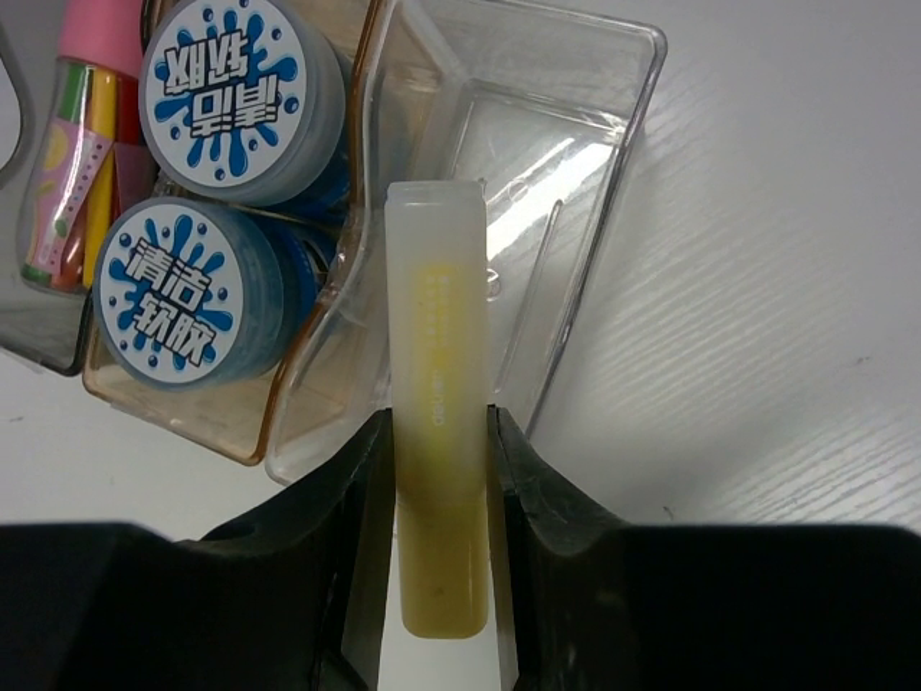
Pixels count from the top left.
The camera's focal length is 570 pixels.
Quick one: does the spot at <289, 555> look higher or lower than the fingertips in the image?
lower
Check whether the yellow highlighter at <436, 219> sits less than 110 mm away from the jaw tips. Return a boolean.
true
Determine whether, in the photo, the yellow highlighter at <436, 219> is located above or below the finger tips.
above
